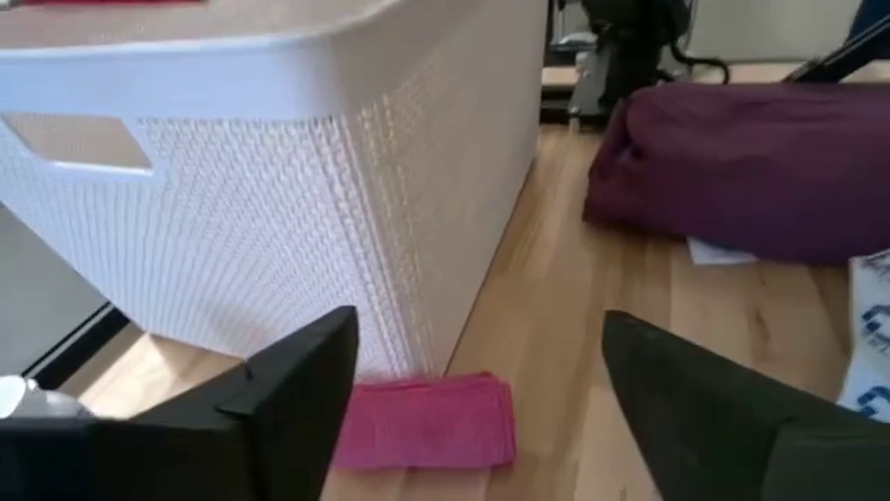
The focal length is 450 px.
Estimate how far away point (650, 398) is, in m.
0.087
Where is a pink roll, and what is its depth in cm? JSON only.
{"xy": [423, 416], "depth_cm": 23.7}
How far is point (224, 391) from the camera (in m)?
0.065
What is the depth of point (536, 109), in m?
0.443
